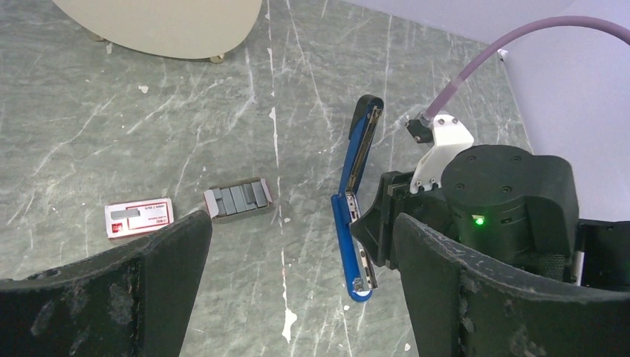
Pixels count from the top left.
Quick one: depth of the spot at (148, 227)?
35.8cm
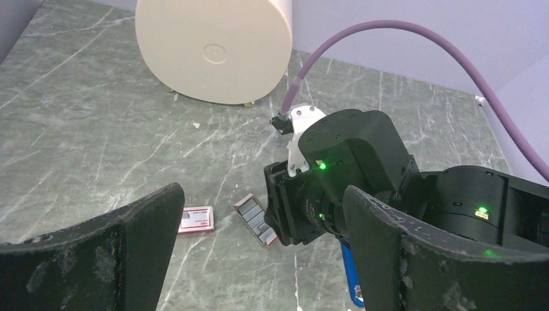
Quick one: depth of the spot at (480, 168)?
20.6cm
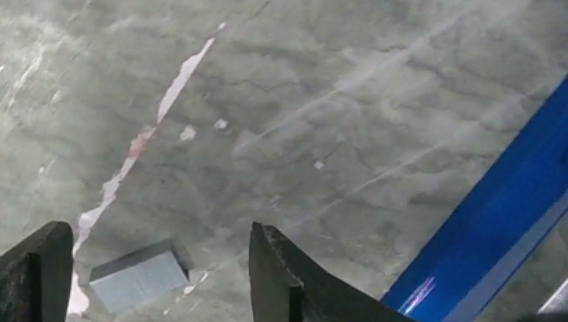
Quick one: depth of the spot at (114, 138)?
14.9cm
